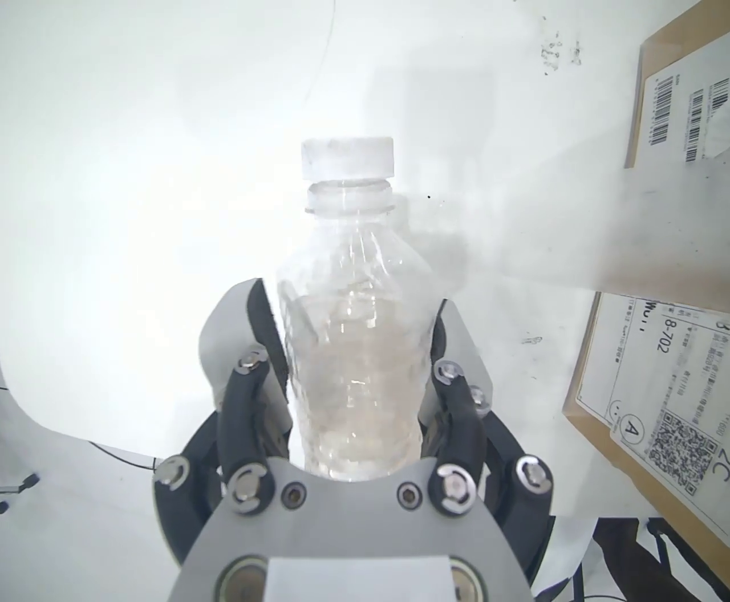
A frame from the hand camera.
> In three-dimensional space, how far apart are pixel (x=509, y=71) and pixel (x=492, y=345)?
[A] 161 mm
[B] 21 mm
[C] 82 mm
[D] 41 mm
A
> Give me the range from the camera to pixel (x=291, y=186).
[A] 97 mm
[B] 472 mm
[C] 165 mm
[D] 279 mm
C
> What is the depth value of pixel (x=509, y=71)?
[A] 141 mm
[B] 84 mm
A
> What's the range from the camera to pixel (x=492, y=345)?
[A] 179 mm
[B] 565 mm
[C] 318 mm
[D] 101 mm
A
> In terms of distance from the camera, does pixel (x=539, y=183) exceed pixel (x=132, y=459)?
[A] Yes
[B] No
B
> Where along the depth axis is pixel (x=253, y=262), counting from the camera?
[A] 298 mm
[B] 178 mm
B
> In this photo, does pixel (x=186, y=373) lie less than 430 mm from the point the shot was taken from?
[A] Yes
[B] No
A
